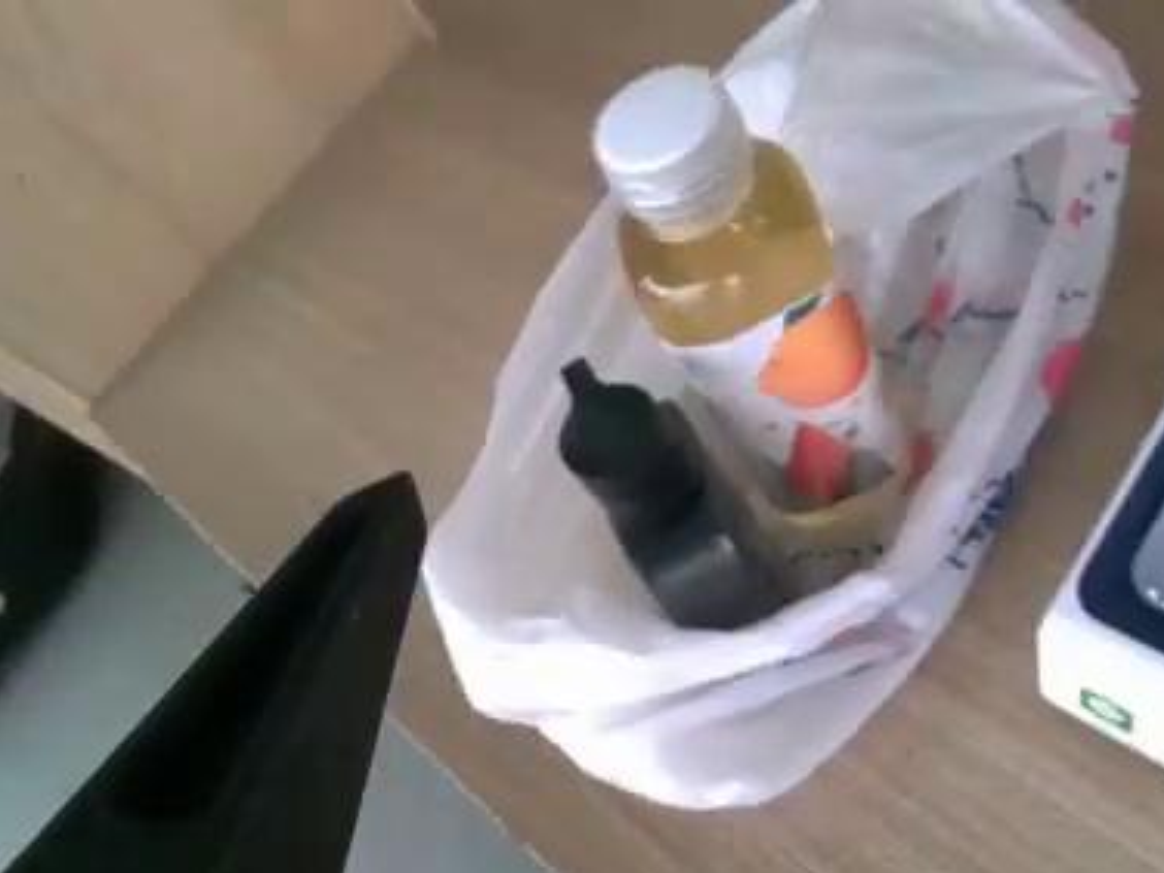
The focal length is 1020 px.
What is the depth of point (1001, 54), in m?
0.39
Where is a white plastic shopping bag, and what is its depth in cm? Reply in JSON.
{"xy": [942, 106], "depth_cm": 39.4}
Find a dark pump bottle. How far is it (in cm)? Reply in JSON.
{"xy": [633, 459], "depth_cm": 31.1}
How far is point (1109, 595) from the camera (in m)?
0.30
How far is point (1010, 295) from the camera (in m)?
0.39
